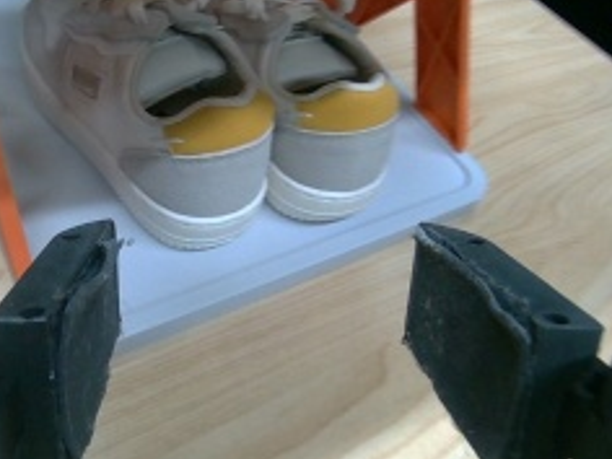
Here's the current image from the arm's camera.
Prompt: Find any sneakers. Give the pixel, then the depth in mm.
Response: (206, 115), 196 mm

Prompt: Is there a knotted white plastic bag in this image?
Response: no

